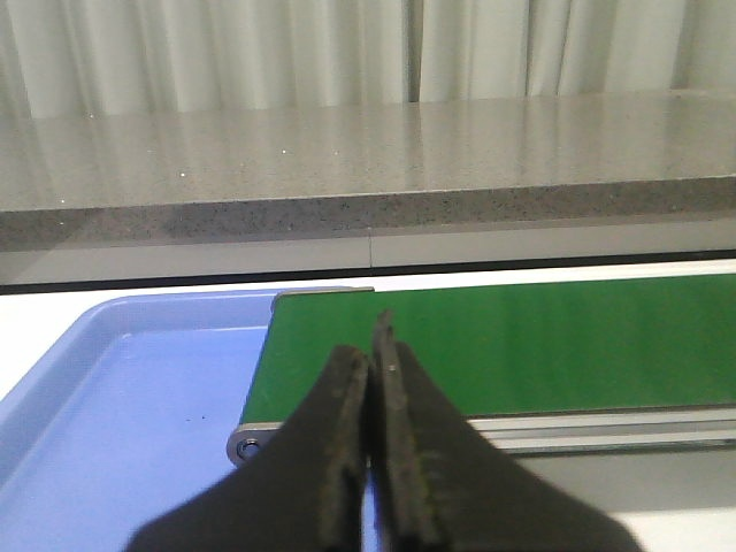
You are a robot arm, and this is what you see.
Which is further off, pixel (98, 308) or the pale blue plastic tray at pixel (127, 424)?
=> pixel (98, 308)
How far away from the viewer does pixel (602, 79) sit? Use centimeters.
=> 105.7 cm
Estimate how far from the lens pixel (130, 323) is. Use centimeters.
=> 51.4 cm
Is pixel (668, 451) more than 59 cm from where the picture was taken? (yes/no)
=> no
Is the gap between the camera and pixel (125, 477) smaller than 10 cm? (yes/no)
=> no
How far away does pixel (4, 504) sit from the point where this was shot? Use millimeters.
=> 342 mm
